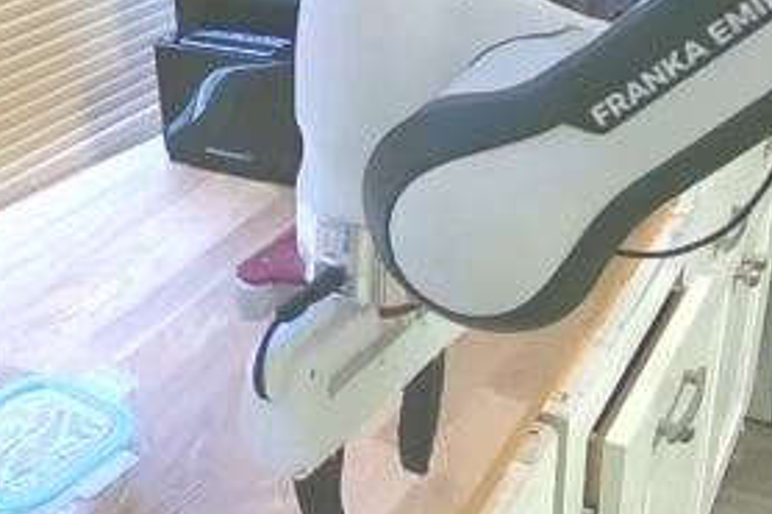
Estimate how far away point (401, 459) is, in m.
0.70
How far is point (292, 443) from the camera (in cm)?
53.9
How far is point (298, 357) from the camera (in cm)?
52.9
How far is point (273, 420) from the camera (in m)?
0.54
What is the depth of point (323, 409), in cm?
55.1
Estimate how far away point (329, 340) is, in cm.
53.8
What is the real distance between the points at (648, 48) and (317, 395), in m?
0.25
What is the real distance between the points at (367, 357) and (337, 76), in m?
0.16
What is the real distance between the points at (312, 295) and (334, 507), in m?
0.14
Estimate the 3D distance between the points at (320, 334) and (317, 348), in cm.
0.9
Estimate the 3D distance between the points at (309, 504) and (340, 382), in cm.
10.3
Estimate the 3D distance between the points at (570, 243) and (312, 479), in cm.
26.5
